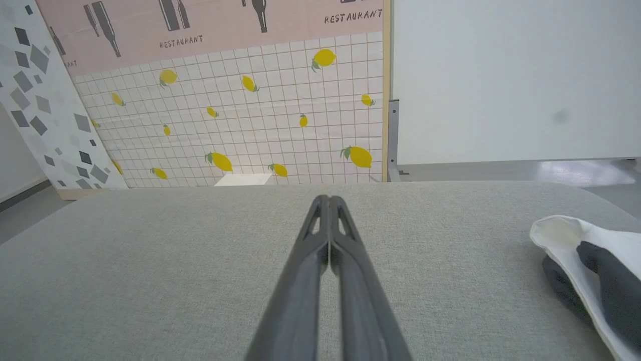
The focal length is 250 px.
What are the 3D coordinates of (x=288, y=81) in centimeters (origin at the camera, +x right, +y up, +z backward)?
(-10.8, 34.4, -86.1)

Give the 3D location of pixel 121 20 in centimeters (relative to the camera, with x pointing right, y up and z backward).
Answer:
(-70.5, 56.9, -84.3)

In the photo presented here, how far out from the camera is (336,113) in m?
0.882

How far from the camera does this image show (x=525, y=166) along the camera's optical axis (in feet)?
3.336

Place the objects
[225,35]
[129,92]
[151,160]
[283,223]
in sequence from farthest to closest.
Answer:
1. [151,160]
2. [129,92]
3. [225,35]
4. [283,223]

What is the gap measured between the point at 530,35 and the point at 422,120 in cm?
43.0

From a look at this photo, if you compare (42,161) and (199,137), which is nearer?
(199,137)

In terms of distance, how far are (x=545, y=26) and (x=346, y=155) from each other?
2.572 feet

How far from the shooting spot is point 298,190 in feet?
1.500

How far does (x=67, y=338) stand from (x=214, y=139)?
87.8cm

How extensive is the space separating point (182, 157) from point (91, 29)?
0.567m

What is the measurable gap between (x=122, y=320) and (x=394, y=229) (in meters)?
0.316

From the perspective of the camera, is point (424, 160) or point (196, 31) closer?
point (196, 31)

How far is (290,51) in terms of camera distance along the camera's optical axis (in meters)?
0.815

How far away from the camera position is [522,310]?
0.672 ft

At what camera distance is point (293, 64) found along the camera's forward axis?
832 mm

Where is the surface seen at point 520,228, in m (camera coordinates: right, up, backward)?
(0.246, -0.060, -0.296)

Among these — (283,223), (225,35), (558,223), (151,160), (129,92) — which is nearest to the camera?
(558,223)

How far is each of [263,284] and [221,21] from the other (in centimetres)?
87.6

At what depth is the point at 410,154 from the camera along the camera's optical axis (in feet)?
3.516

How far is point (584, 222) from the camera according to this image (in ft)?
0.690

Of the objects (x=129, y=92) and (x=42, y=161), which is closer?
(x=129, y=92)

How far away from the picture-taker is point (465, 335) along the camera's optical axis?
0.193 m
